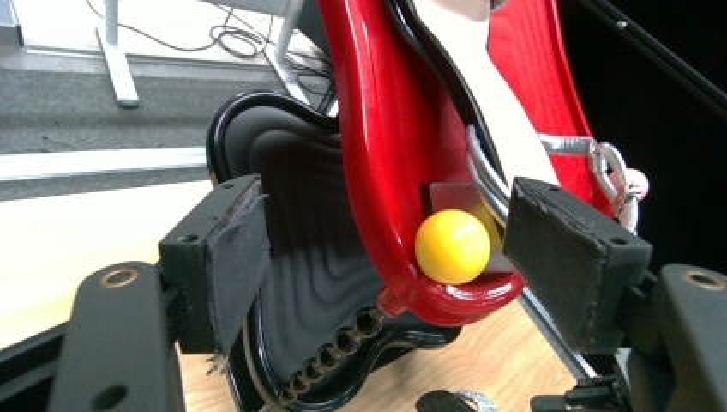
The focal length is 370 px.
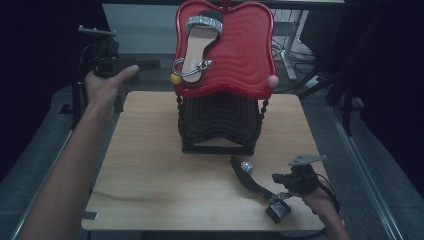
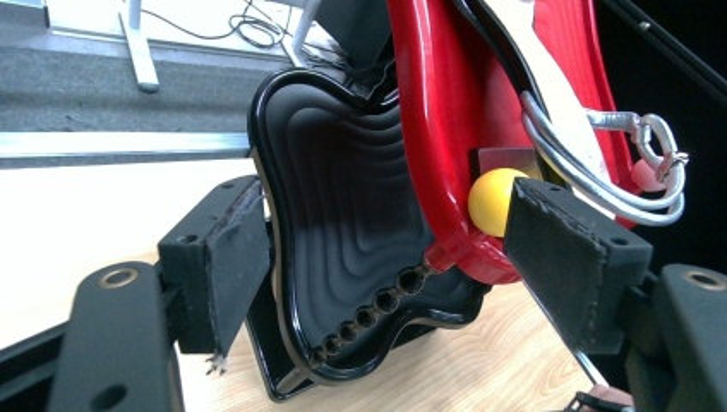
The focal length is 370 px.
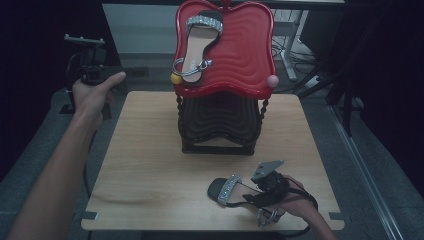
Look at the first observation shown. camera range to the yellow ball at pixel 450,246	15.2 centimetres
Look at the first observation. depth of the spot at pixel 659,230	104.1 centimetres
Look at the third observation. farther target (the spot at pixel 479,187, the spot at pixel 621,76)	the spot at pixel 621,76
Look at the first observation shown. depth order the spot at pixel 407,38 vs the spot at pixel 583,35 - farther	the spot at pixel 583,35
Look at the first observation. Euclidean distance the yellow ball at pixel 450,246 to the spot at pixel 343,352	11.7 centimetres
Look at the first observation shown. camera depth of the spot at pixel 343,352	22.9 centimetres
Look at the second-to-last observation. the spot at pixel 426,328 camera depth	52.7 centimetres
